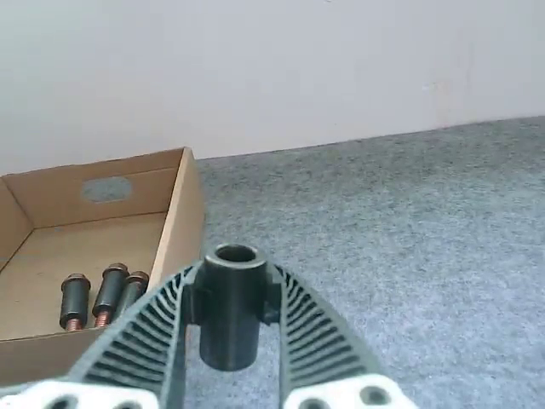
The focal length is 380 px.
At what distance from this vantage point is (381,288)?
0.279 m

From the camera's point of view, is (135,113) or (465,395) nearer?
(465,395)

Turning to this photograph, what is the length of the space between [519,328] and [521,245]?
8.1 cm

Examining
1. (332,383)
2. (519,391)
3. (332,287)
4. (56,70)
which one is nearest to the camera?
(332,383)

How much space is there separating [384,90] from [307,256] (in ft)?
0.735

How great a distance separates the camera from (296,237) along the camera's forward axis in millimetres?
341

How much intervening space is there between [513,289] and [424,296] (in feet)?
0.193

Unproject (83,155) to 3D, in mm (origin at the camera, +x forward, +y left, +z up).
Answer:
(473, 241, 60)

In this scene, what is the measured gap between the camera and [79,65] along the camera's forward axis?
0.408 meters

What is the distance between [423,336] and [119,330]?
20.4 cm

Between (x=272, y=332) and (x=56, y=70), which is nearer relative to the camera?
(x=272, y=332)

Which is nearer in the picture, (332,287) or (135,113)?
(332,287)

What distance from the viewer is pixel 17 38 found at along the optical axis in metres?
0.390

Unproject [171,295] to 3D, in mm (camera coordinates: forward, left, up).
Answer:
(111, 31, -26)

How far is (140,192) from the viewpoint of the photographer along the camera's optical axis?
378mm

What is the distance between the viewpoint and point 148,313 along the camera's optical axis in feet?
0.329

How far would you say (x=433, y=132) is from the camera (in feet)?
1.536

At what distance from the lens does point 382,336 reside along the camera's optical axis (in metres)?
0.246

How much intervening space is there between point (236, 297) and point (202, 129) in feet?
1.202

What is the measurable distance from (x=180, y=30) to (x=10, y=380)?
33.1 cm

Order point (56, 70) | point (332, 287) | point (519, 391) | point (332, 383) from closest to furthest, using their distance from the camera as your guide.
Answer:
point (332, 383)
point (519, 391)
point (332, 287)
point (56, 70)

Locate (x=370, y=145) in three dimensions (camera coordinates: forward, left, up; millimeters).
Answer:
(465, -110, 72)

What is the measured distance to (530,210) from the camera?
0.325 meters
